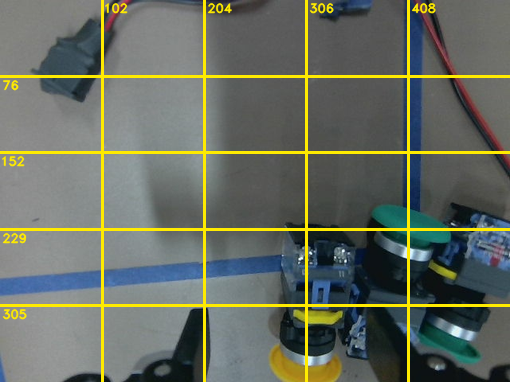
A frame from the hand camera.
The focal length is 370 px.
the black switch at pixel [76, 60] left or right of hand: Left
